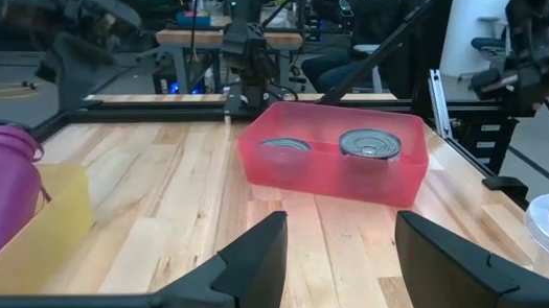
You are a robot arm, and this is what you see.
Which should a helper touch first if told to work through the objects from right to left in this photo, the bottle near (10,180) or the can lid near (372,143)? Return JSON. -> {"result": "the can lid"}
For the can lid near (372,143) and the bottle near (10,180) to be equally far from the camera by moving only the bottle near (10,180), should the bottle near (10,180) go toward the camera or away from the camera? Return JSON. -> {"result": "away from the camera"}
